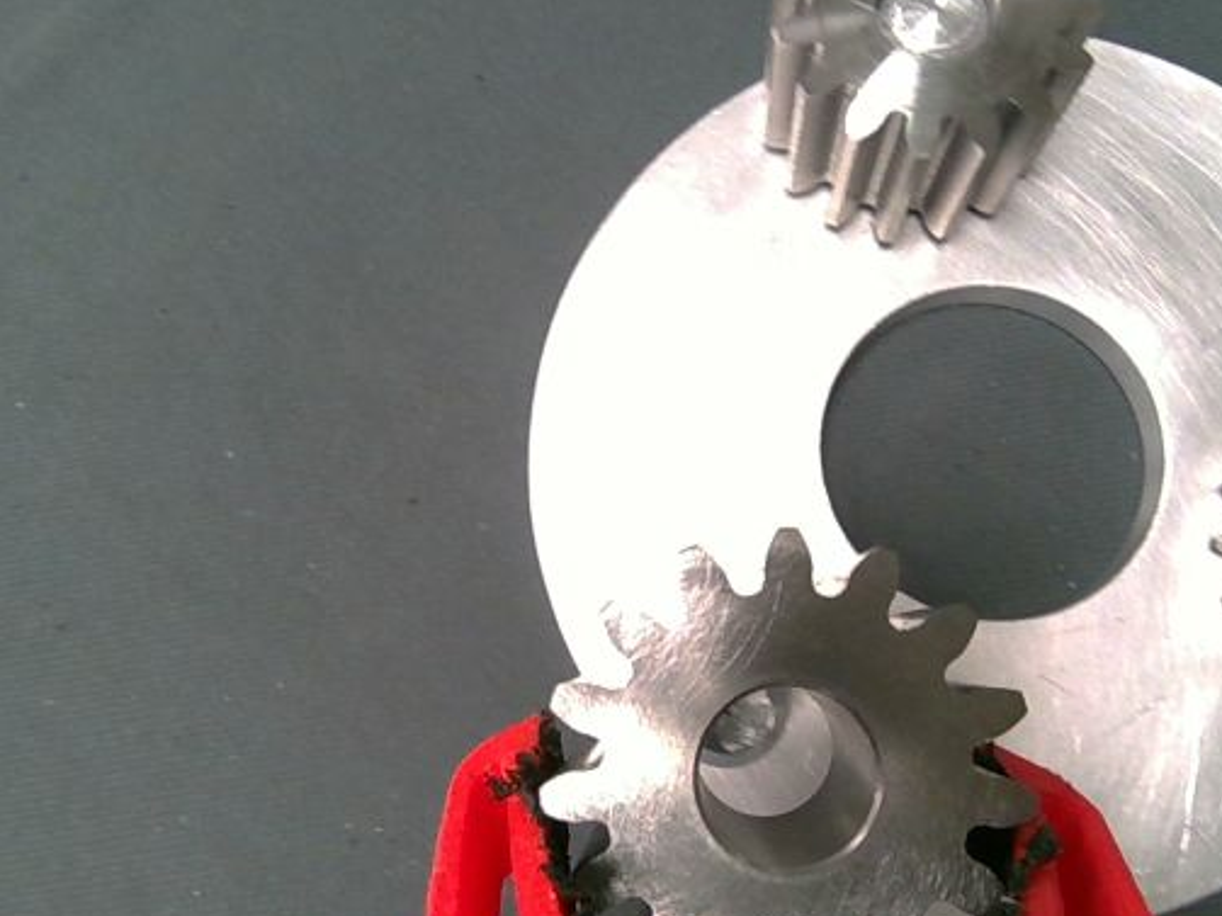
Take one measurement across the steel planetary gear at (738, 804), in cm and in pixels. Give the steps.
True size ≈ 3.2 cm
Edges: (608, 883), (943, 682)
Apparent size = √((943 - 608)² + (883 - 682)²) = 391 px
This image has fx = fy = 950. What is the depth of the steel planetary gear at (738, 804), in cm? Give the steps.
Depth = focal length · true size / apparent size = 950 · 3.2 / 391 = 7.8 cm
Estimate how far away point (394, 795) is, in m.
0.137
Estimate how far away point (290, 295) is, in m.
0.148
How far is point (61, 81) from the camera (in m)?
0.155
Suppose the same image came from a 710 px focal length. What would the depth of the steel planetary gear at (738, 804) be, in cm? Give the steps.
Depth = focal length · true size / apparent size = 710 · 3.2 / 391 = 5.8 cm
